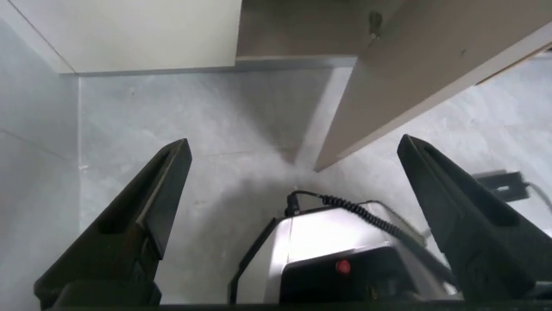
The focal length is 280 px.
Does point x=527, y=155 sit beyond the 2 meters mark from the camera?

No.

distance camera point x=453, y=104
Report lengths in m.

It's 1.024 meters away.

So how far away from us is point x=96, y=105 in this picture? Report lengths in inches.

About 30.1 inches from the camera.

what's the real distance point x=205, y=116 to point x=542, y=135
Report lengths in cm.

About 129.7 centimeters, straight-line.

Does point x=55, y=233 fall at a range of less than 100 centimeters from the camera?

Yes.

